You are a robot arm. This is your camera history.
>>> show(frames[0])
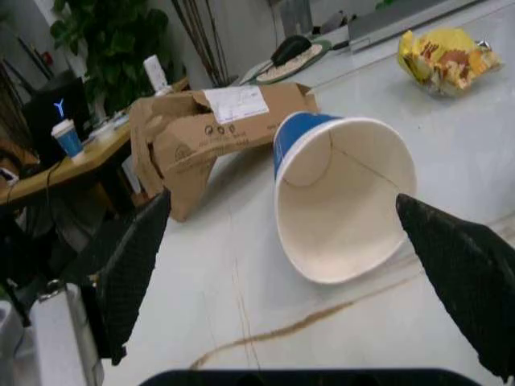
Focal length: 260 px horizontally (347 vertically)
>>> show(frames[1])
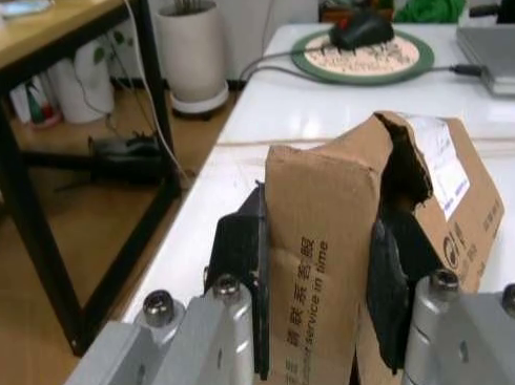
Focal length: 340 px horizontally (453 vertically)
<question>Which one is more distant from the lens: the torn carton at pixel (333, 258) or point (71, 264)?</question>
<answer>My answer is point (71, 264).</answer>
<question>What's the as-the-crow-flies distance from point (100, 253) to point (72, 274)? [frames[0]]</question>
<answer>~0.3 inches</answer>
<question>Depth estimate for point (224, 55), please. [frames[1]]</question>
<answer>About 98.7 inches from the camera.</answer>
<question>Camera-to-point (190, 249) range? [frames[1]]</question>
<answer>Close to 10.3 inches.</answer>
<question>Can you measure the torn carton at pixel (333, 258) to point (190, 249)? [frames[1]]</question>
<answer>Best guess: 6.5 inches.</answer>
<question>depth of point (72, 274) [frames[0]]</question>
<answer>The depth is 2.9 inches.</answer>
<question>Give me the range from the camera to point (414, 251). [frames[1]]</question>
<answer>4.0 inches from the camera.</answer>
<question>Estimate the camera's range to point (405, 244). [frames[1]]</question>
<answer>I'd say 4.1 inches.</answer>
